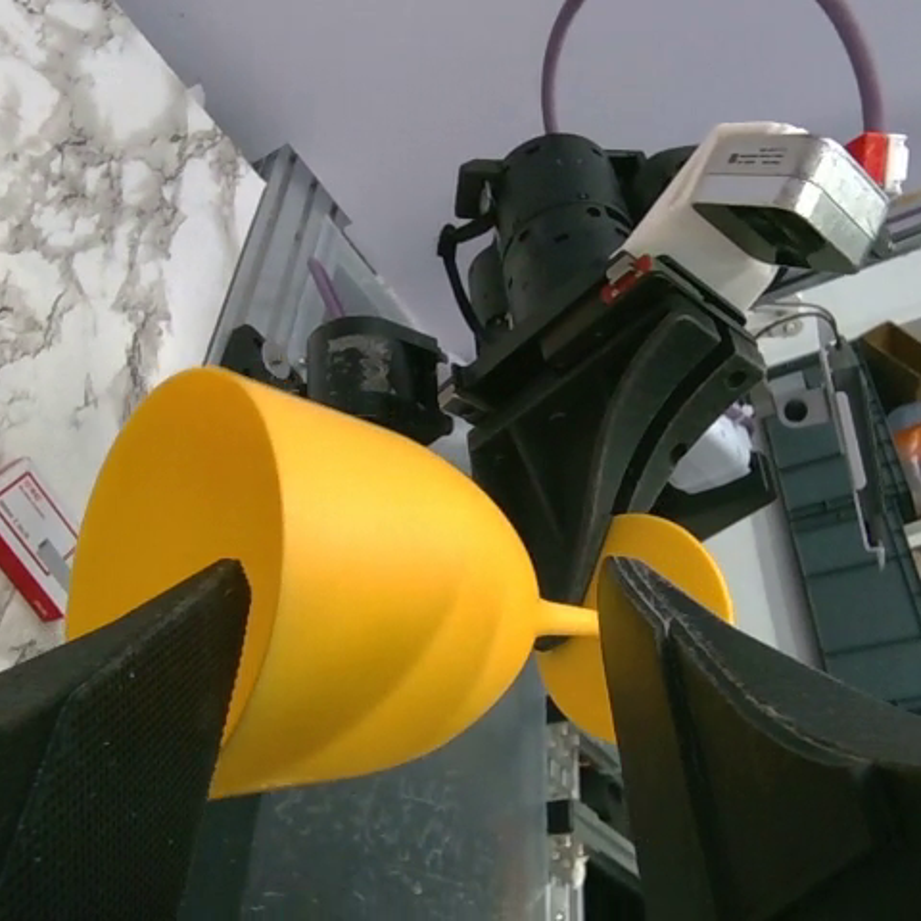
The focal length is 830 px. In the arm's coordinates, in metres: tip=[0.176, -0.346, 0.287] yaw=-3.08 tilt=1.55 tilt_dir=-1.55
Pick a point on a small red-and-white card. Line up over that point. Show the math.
Small red-and-white card: pixel (23, 536)
Where the gripper would land: (377, 588)
Gap right in the image ≈ 0.063 m (measured parallel to the ground, though from here the point appears left of the landing spot)
Gap up in the image ≈ 0.129 m
Image right, in the arm's axes = (cos(yaw), sin(yaw)) = (cos(-3.08), sin(-3.08)) = (-0.998, -0.062)
Image up, in the arm's axes = (-sin(yaw), cos(yaw)) = (0.062, -0.998)
Move = gap right × image right + gap up × image up = 0.063 × (-0.998, -0.062) + 0.129 × (0.062, -0.998) = (-0.055, -0.133) m
Target = tip + move = (0.176, -0.346) + (-0.055, -0.133) = (0.121, -0.479) m
Distance to move = √((-0.055)² + (-0.133)²) = 0.144 m
Lined up already (within 0.02 m)? 0.144 ≥ 0.02, so no
